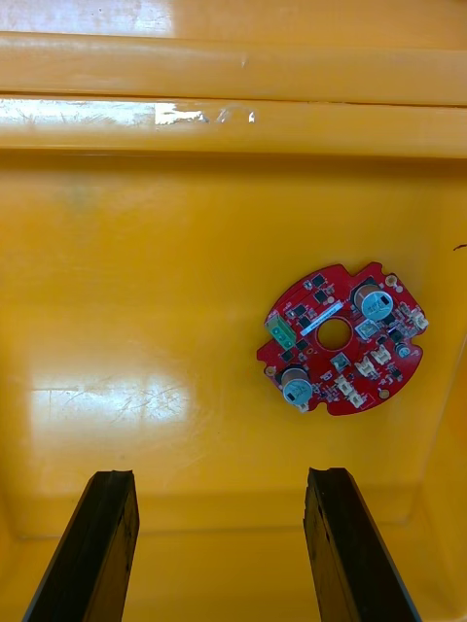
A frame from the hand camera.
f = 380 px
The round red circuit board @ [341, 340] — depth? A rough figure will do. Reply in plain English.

I'd estimate 22 centimetres.

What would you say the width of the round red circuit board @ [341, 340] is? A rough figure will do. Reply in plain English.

9 centimetres

